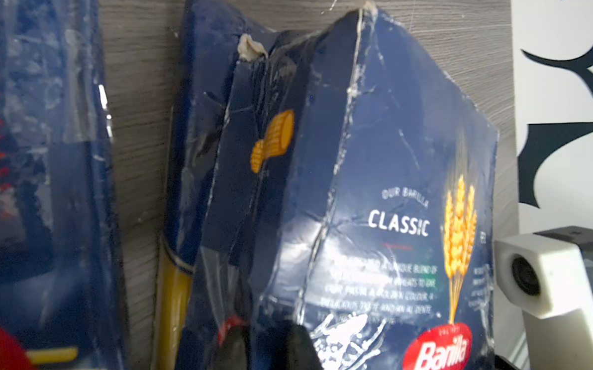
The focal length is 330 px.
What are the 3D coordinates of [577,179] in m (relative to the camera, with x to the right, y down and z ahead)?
(0.363, -0.009, 0.477)

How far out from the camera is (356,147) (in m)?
0.093

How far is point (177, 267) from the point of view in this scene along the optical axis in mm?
119

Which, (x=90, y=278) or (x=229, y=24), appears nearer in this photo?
(x=90, y=278)

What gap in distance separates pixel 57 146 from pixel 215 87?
0.181 ft

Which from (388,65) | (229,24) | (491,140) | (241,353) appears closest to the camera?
(241,353)

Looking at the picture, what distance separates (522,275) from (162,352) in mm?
176

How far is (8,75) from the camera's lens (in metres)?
0.071

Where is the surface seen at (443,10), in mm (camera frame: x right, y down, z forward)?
(125, -142, 293)

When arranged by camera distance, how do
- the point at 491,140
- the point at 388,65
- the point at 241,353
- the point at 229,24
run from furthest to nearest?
the point at 491,140
the point at 229,24
the point at 388,65
the point at 241,353

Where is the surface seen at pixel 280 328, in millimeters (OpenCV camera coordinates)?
(-4, 32, 83)

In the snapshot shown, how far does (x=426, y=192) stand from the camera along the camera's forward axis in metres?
0.118

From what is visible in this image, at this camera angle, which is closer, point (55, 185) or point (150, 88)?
point (55, 185)

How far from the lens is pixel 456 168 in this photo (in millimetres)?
134

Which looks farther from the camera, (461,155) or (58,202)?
(461,155)

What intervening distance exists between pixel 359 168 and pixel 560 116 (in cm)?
49.9

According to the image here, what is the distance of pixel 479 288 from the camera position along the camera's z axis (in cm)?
14.2

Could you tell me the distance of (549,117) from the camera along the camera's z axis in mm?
475

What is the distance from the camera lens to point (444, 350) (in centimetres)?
12.6

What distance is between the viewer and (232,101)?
12.1 centimetres

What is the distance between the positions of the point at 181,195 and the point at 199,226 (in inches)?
0.48

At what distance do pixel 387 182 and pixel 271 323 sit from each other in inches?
2.01

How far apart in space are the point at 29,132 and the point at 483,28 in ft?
1.339
